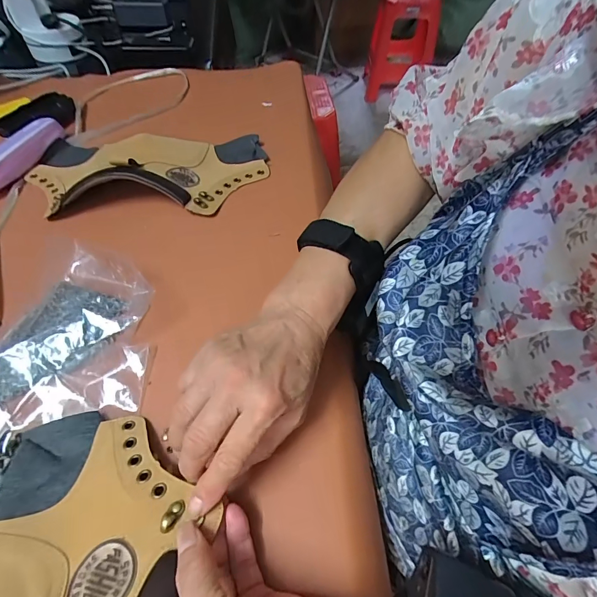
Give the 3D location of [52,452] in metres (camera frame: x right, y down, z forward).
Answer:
(-0.178, 0.112, 0.262)

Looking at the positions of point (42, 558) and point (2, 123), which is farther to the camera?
point (2, 123)

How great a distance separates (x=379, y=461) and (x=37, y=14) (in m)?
0.88

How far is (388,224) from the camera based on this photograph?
0.29m

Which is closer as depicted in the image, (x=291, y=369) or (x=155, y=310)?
(x=291, y=369)

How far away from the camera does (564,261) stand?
170 mm

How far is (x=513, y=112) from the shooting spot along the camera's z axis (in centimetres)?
17.5

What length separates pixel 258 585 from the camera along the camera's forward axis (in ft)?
0.70

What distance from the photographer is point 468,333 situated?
0.20 m

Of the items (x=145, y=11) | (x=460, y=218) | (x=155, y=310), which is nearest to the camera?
(x=460, y=218)

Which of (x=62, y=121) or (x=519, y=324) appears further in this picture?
(x=62, y=121)

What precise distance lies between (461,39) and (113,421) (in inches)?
100.89

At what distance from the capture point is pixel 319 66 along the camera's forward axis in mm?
1675

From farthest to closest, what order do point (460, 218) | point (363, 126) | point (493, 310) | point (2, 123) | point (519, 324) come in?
1. point (363, 126)
2. point (2, 123)
3. point (460, 218)
4. point (493, 310)
5. point (519, 324)

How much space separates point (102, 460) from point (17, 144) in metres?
0.40

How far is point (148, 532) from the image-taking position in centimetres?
21.5

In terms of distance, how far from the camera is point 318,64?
166.7 centimetres

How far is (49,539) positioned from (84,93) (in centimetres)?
61.0

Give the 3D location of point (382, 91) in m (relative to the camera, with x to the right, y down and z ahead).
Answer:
(0.422, -1.040, 1.827)

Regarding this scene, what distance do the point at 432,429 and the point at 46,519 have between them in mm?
246

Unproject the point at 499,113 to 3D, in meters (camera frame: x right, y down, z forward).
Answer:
(0.098, -0.090, 0.177)

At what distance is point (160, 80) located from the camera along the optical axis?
0.59m

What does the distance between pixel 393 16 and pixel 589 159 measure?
200.3 centimetres
